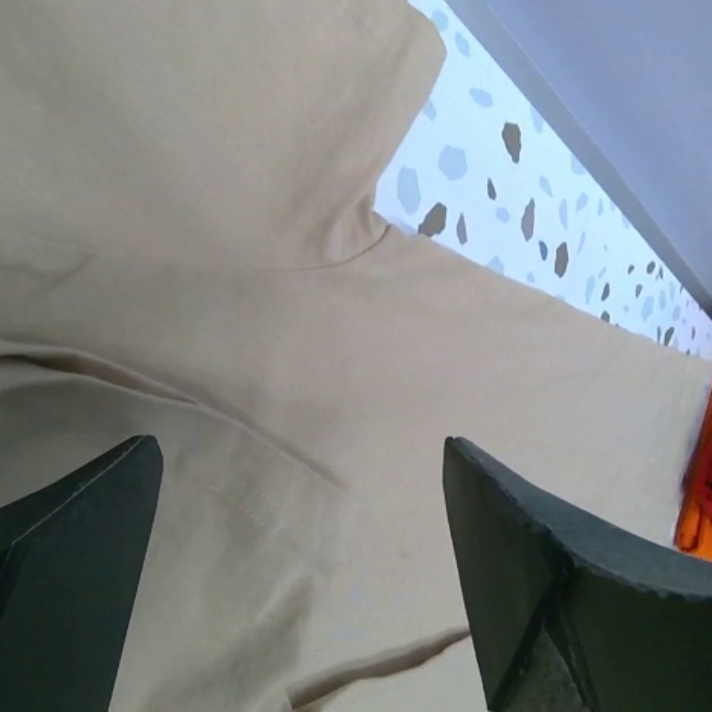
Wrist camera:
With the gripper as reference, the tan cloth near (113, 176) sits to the left.
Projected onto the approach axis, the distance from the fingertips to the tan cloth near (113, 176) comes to 6 cm.
